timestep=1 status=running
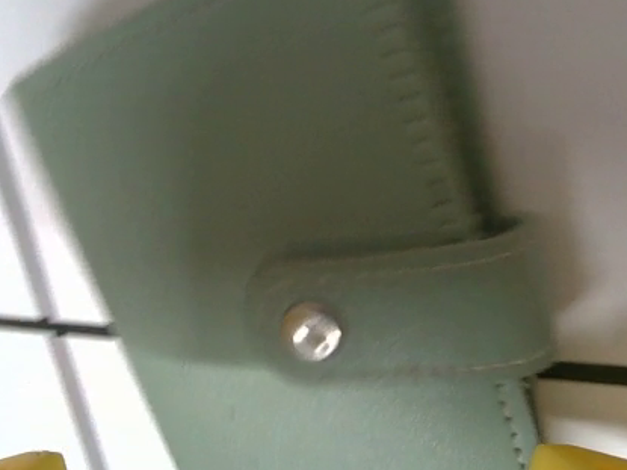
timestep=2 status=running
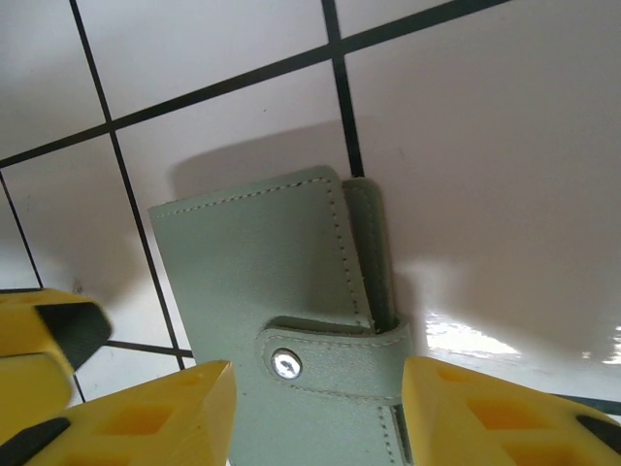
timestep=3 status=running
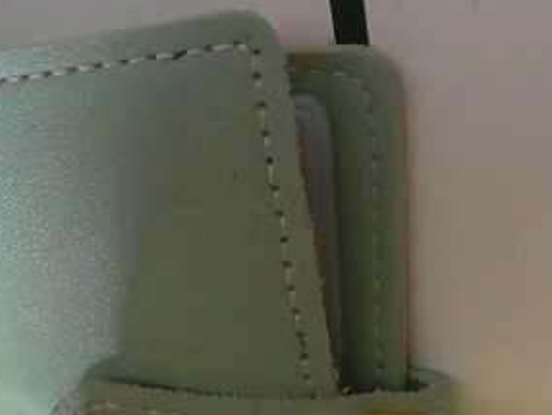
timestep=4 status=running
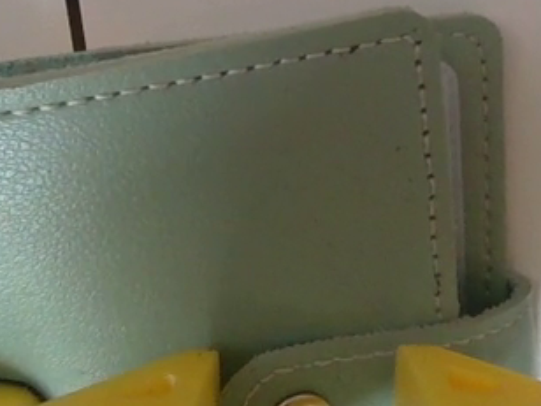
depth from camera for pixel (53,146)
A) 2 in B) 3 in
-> B
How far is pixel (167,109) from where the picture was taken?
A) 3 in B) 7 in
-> A
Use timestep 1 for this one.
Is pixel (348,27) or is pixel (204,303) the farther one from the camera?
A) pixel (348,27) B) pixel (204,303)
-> B
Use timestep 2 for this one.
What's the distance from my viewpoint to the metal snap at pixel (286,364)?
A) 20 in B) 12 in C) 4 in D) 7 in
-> C
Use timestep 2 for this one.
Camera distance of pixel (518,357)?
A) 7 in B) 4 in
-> B
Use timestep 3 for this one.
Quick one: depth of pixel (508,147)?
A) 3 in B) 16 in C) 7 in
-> A
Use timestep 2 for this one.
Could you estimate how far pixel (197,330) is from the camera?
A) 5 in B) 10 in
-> A
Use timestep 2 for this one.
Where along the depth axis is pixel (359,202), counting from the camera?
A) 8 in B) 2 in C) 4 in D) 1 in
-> C
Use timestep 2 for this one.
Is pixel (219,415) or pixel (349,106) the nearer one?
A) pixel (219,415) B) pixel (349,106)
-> A
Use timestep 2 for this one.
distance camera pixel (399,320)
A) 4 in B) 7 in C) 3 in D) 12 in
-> A
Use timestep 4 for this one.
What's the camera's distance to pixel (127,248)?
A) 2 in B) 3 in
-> B
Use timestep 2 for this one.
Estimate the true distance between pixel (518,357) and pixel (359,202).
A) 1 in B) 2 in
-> B
